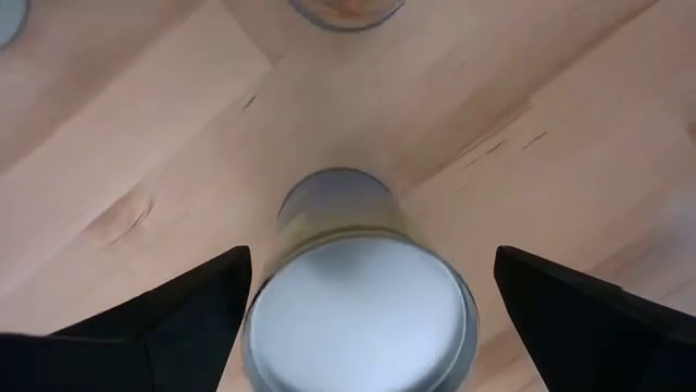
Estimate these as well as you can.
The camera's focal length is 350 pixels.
Sideways distance, fingertips to the can @ (361, 322)? Use a full sentence.
For the fingers to line up with the can @ (361, 322), the hand should shift 0.5 cm left.
Operator here: in the gripper camera, should I jog up or down to aim at the can @ (361, 322)? Use a full sentence.
To point straight at the can @ (361, 322), the robot's hand shifts in its camera picture down.
